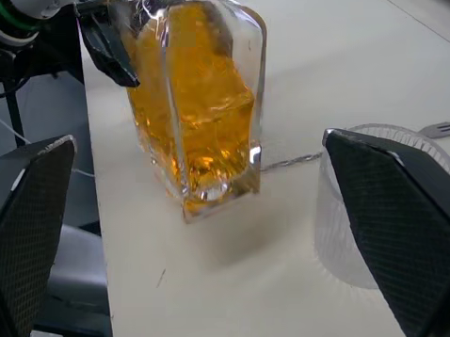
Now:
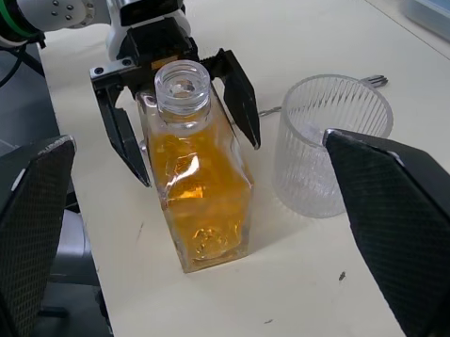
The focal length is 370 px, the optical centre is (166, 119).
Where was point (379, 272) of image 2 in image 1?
on the gripper
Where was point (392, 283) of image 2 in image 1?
on the gripper
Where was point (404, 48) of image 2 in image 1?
out of view
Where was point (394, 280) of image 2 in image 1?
on the gripper
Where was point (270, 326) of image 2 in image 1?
out of view
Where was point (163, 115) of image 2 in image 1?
moved
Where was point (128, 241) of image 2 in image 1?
[148, 287]
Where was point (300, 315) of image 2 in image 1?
out of view
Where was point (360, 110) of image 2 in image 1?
hidden
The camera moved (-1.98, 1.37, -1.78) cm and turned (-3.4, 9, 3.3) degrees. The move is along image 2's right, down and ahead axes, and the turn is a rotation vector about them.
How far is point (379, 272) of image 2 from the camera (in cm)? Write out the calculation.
Match in image 1: it moves with the camera, so can't triangulate
Depth: about 8.0 cm
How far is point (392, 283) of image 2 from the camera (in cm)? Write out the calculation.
Match in image 1: it moves with the camera, so can't triangulate
Depth: about 7.5 cm
